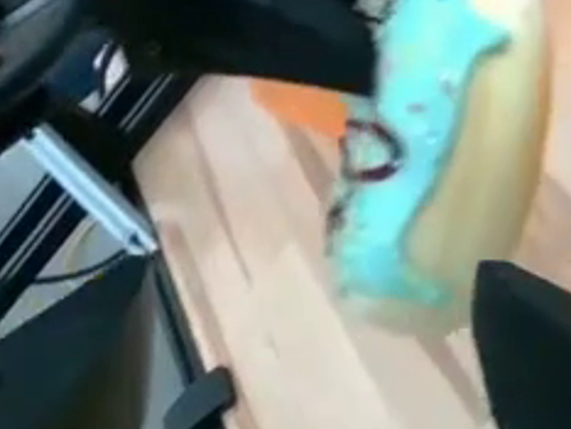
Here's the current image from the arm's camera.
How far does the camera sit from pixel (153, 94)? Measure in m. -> Depth: 0.652 metres.
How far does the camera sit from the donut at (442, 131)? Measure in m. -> Depth: 0.132 metres.
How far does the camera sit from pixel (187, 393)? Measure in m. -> Depth: 0.497 metres.
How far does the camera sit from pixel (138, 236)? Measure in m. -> Depth: 0.593 metres.
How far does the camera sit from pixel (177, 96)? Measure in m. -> Depth: 0.648 metres.
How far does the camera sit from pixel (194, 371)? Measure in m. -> Depth: 0.514 metres.
